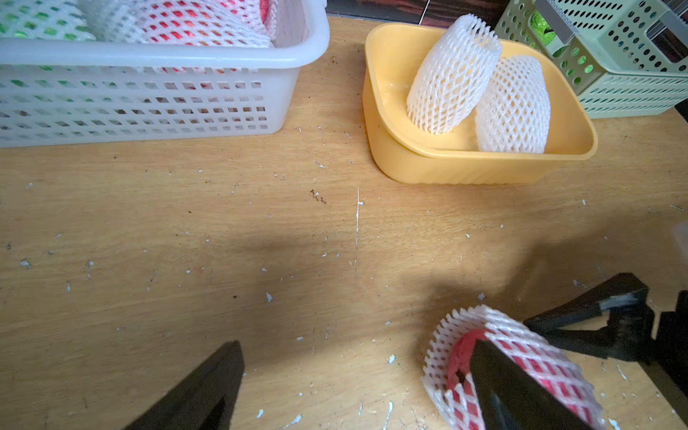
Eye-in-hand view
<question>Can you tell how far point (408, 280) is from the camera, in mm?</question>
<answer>Roughly 217 millimetres from the viewpoint.</answer>
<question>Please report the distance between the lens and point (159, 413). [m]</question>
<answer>About 0.06 metres from the camera.</answer>
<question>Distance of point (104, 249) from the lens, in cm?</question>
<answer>Depth: 18 centimetres.</answer>
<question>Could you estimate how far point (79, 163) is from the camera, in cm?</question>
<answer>Roughly 20 centimetres.</answer>
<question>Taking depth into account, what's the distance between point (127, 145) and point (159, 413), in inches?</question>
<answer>About 9 inches apart.</answer>
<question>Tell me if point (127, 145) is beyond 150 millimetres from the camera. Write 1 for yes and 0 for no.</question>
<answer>1</answer>
